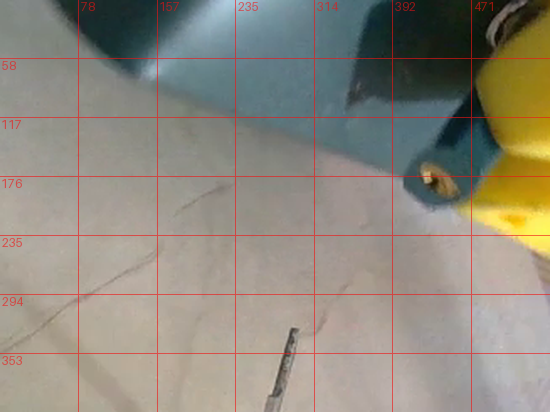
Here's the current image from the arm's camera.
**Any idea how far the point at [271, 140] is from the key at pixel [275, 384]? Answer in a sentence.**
Measured in 3D, the distance from the point at [271, 140] to the key at pixel [275, 384] is 8.0 centimetres.

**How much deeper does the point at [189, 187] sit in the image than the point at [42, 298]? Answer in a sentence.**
Relative to the camera, the point at [189, 187] is deeper than the point at [42, 298] by 5.0 centimetres.

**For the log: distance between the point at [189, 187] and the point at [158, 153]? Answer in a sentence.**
A string stretched from the point at [189, 187] to the point at [158, 153] would measure 1.2 centimetres.

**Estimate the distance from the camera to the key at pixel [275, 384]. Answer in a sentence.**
The distance between the lens and the key at pixel [275, 384] is 16.0 centimetres.

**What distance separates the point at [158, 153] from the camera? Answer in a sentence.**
From where the picture was taken, the point at [158, 153] is about 15.4 centimetres away.

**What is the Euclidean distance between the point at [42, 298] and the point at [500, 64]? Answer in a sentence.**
The distance from the point at [42, 298] to the point at [500, 64] is 8.4 centimetres.

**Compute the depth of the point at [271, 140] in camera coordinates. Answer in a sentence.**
Measured from the camera, the point at [271, 140] is 20.8 centimetres away.

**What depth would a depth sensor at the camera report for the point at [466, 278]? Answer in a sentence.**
The range from the camera to the point at [466, 278] is 36.5 centimetres.

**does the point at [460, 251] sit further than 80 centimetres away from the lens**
Nope.

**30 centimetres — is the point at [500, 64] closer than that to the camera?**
Yep.

